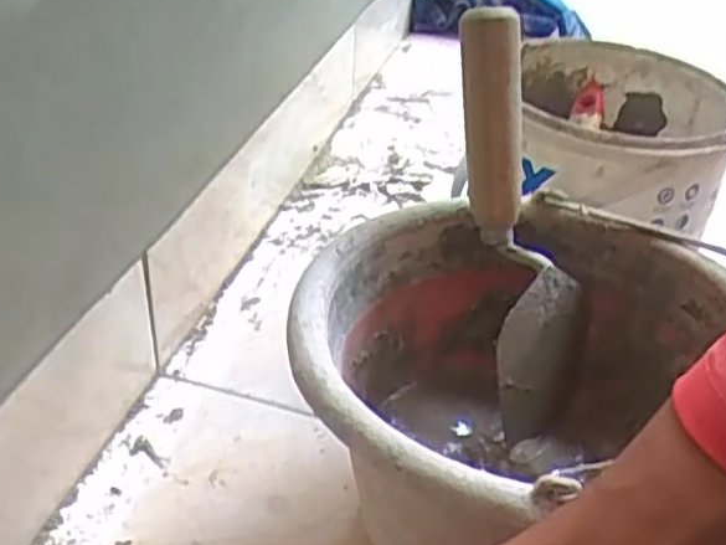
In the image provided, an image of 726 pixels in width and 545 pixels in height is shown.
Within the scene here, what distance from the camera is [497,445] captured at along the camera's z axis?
1.712 ft

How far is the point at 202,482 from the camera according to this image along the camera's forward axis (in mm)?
528

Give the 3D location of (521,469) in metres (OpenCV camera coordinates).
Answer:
(0.093, 0.115, 0.513)

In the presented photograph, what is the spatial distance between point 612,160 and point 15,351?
0.361 metres

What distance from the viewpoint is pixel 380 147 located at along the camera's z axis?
91.1cm

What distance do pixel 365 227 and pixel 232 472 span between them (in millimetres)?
176

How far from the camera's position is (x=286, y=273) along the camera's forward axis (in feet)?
2.310

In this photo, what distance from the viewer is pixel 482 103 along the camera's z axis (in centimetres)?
48.6

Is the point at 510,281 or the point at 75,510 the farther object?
the point at 510,281

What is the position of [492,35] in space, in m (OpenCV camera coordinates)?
(0.069, -0.127, 0.473)

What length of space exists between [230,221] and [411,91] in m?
0.410

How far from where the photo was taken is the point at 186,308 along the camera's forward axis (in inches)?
25.55

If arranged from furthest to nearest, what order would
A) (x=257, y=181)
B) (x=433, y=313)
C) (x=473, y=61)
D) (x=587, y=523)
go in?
(x=257, y=181) > (x=433, y=313) > (x=473, y=61) > (x=587, y=523)

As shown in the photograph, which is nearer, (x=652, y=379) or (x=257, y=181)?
(x=652, y=379)

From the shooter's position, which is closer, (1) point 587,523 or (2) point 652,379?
(1) point 587,523

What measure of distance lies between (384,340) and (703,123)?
30.6 cm

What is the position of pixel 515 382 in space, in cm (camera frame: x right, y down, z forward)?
(8.6, 6.2, 49.6)

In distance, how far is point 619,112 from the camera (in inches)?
27.26

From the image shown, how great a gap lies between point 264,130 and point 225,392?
245 millimetres

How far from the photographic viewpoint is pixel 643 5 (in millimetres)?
1278

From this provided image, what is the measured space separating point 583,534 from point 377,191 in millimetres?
577

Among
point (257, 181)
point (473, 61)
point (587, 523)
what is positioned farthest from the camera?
point (257, 181)

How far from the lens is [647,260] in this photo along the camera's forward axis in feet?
1.685
